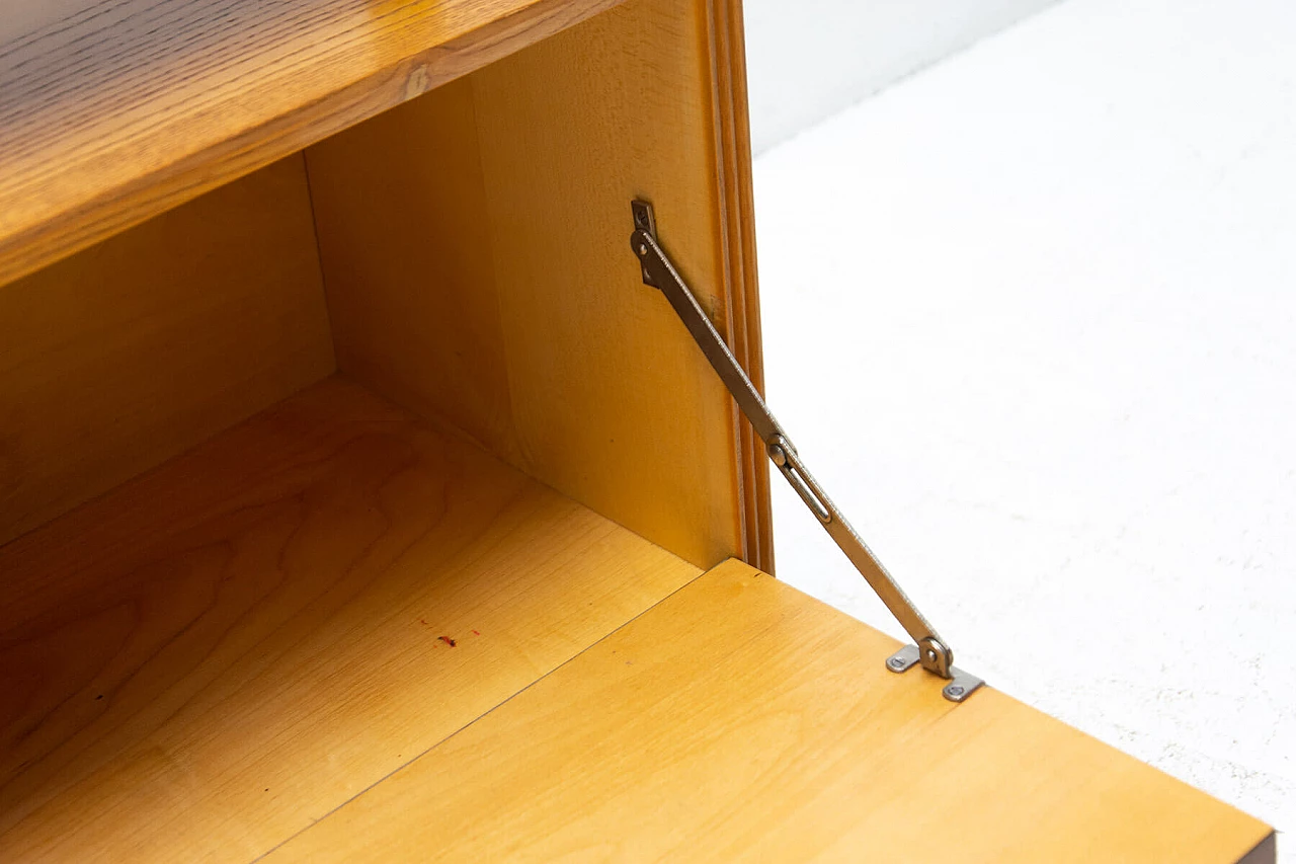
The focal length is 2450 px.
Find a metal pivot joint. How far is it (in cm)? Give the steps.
Position in the image: (794, 466)
Edges: (630, 206), (961, 699)
Span in the image = sqrt((961 - 630)**2 + (699 - 206)**2) = 594 px
True span ~ 25.0 cm
Depth = focal length * true span / span in the image = 2450 * 25.0 / 594 = 103.1 cm
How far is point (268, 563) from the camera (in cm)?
117.5
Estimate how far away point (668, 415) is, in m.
1.097
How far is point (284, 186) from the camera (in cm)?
127.8
